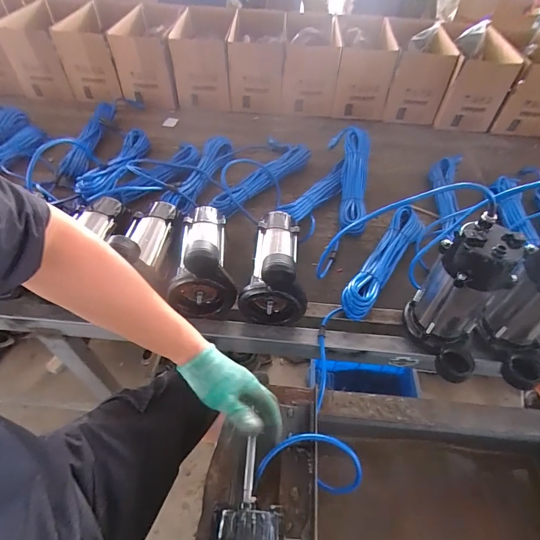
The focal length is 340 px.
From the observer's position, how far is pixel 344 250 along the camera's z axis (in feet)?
2.63

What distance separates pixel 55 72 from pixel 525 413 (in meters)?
1.45

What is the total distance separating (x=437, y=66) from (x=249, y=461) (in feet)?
3.74

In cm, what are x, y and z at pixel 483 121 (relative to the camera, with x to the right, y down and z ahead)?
(71.0, -49.2, 114.4)

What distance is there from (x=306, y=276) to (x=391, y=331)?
0.20m

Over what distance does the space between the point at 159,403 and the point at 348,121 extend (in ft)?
3.43

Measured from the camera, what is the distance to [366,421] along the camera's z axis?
56.9 centimetres

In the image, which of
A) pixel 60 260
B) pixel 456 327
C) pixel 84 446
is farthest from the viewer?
pixel 456 327

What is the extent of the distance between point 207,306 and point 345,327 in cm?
26.9

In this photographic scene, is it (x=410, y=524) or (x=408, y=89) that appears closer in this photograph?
(x=410, y=524)

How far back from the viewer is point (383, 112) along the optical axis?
1.15m

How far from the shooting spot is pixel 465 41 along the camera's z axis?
1.18 m

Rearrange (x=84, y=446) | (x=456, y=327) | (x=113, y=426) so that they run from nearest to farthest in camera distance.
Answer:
(x=84, y=446) → (x=113, y=426) → (x=456, y=327)

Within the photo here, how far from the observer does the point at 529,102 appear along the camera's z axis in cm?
106.2

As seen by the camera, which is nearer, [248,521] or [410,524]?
[248,521]

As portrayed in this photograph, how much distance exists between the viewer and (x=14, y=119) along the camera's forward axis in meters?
1.04

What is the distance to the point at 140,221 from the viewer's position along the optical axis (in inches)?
28.52

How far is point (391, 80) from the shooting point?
1.05m

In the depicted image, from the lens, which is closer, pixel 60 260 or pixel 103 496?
pixel 60 260

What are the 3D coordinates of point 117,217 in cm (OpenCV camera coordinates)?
(-32.1, -11.0, 73.0)

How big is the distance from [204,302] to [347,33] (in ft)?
3.39

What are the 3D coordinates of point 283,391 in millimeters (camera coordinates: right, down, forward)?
(24, 208, 588)

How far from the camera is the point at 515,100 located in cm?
107.2
